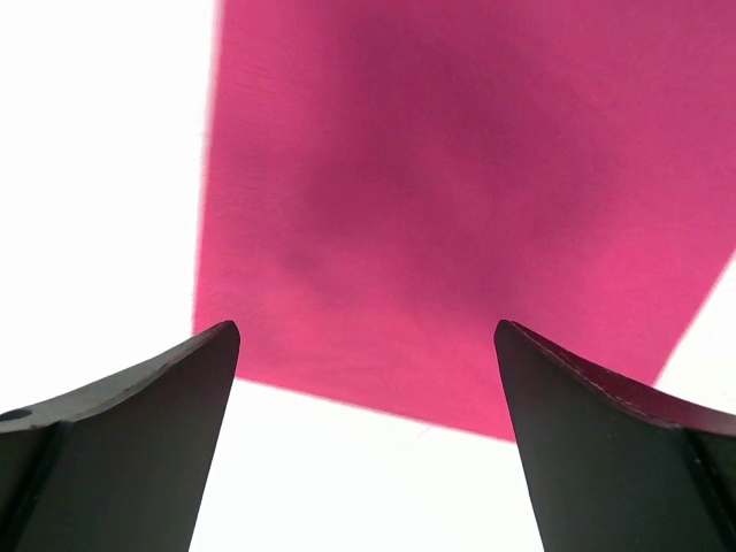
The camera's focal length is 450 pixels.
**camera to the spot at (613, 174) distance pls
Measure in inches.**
approx. 6.5 in

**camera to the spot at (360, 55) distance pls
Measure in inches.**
approx. 6.2 in

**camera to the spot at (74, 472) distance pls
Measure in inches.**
approx. 2.7 in

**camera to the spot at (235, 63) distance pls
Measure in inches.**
approx. 6.3 in

